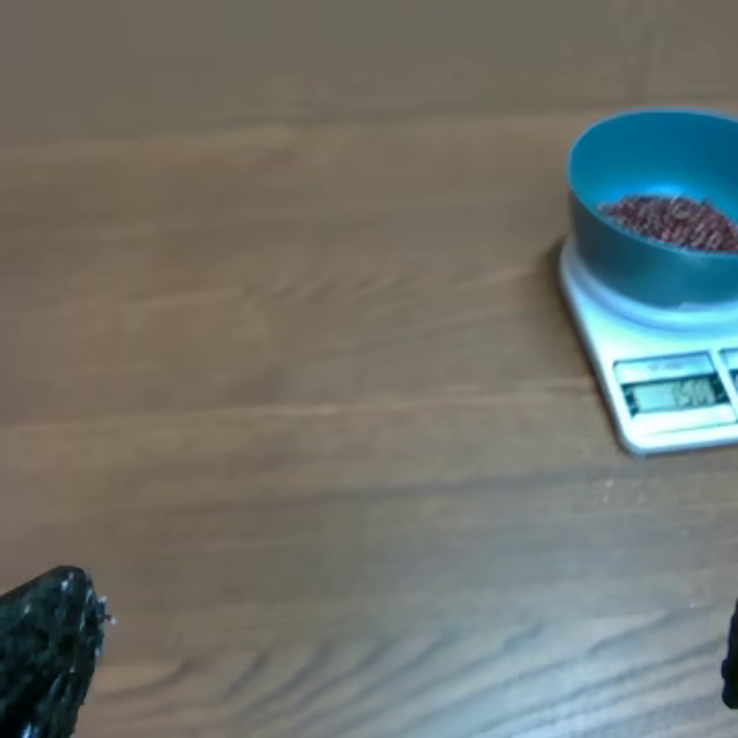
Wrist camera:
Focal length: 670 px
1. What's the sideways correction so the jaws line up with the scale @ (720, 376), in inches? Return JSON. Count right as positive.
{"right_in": 7.5}
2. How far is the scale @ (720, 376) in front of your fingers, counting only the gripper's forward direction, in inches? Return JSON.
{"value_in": 12.4}
